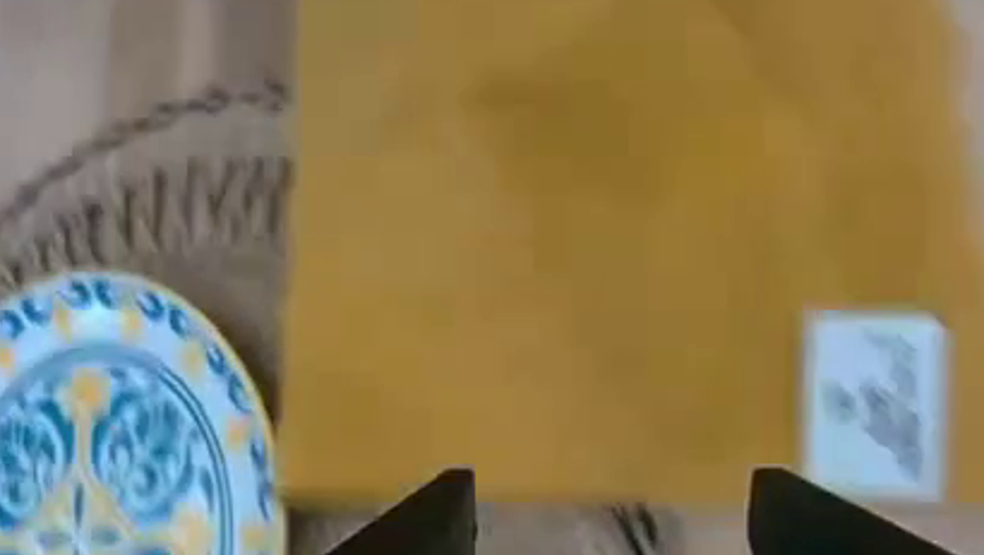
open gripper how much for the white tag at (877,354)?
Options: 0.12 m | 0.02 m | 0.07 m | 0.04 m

0.04 m

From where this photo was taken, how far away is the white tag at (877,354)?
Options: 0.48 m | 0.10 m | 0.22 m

0.22 m

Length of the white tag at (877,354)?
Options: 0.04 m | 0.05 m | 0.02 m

0.05 m

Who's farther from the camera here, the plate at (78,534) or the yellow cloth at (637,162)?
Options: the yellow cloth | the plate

the plate

